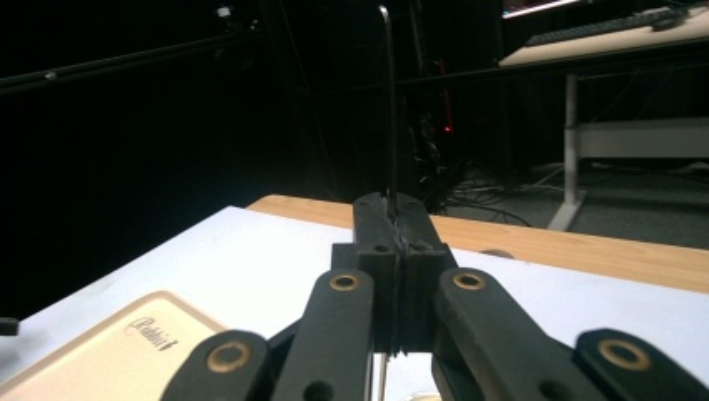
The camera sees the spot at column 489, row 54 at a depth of 5.4 ft.
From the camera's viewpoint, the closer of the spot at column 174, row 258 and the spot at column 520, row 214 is the spot at column 174, row 258.
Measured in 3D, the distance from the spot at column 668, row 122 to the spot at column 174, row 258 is 5.6 ft.
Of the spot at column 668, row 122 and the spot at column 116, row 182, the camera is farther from the spot at column 668, row 122.
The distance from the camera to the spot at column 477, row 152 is 6.6 ft.
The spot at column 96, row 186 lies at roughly 3.0 ft from the camera.
